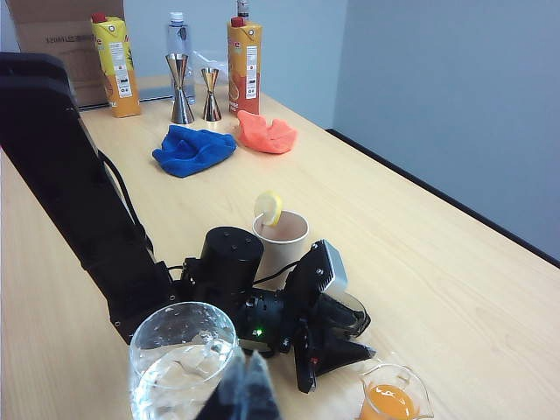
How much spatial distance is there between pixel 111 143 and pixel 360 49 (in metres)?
1.898

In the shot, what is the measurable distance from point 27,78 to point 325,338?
0.338 metres

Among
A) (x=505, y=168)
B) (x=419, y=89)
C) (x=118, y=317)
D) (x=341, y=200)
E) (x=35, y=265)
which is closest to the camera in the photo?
(x=118, y=317)

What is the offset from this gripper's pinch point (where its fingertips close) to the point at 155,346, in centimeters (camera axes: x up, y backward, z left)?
(-5.2, -16.3, 7.5)

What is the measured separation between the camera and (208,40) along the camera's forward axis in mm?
1982

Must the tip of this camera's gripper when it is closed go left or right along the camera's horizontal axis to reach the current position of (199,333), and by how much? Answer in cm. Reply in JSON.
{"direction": "left", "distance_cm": 5.0}

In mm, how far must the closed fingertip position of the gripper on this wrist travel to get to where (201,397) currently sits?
185

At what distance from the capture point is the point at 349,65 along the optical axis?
2531mm

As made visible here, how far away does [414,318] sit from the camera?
52.9cm

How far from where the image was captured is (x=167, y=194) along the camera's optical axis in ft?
2.443

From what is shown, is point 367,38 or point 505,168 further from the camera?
point 367,38

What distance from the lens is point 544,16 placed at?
58.73 inches

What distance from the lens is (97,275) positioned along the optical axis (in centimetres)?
32.3

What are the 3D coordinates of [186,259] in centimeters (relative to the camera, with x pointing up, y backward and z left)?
(-5.3, -41.5, 10.2)

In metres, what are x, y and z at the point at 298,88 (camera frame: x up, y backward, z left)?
(0.763, -2.535, -0.087)

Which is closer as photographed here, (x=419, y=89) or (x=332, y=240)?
(x=332, y=240)

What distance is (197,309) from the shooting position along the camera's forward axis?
27.3 centimetres

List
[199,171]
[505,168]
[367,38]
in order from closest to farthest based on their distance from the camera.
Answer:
1. [199,171]
2. [505,168]
3. [367,38]

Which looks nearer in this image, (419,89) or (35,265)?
(35,265)

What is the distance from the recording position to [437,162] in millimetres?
2157

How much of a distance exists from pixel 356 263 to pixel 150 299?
34.0 cm

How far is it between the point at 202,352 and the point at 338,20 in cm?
251.0

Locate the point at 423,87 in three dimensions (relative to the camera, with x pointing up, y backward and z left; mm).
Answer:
(631, -2086, -725)

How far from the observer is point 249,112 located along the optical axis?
1.076 m

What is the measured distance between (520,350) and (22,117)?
0.564 metres

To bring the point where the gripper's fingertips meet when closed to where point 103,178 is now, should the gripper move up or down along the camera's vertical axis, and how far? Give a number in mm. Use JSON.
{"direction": "up", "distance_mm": 59}

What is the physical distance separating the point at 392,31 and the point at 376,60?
197 millimetres
